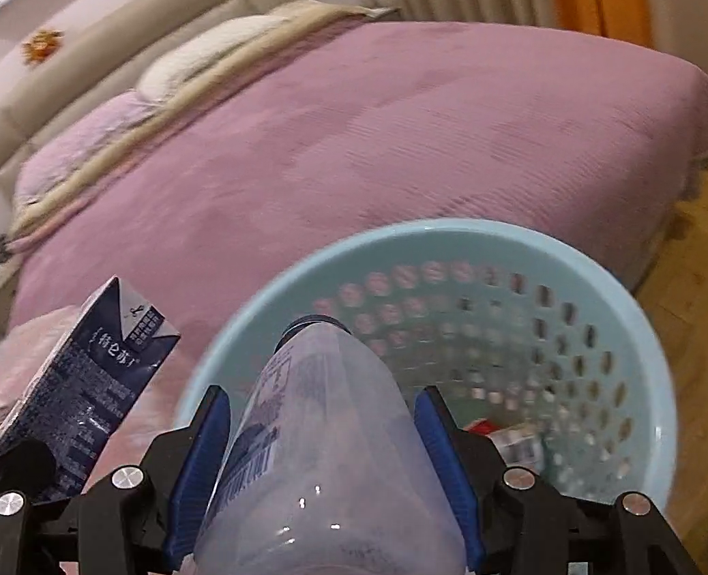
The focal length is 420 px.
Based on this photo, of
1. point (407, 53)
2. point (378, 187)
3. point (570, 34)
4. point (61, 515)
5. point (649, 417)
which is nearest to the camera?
point (61, 515)

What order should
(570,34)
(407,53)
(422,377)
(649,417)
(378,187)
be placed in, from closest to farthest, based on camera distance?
(649,417), (422,377), (378,187), (570,34), (407,53)

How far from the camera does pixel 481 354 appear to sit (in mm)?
334

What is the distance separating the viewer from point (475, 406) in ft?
1.23

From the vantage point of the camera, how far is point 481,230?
257mm

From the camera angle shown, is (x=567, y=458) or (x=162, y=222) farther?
(x=162, y=222)

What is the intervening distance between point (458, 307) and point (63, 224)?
4.942 feet

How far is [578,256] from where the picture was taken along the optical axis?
22.0cm

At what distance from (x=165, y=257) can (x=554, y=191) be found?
2.260 ft

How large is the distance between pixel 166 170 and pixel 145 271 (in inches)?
20.27

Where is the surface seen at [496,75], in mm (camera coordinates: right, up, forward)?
(315, 458, 792)

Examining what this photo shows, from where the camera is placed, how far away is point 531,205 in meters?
0.51

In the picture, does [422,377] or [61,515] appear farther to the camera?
[422,377]

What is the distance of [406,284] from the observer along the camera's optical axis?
30.4 centimetres

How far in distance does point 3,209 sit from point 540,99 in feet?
8.13

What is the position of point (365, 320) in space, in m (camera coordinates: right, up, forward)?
(0.009, -0.025, 0.322)

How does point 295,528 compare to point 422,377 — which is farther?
point 422,377

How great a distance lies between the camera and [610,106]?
0.59m

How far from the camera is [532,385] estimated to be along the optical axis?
304 millimetres

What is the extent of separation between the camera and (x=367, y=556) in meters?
0.07

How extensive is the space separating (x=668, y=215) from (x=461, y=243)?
2.591 ft

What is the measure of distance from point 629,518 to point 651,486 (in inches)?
4.02

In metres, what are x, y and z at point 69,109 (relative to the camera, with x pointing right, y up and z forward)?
(-1.341, 0.869, 1.542)
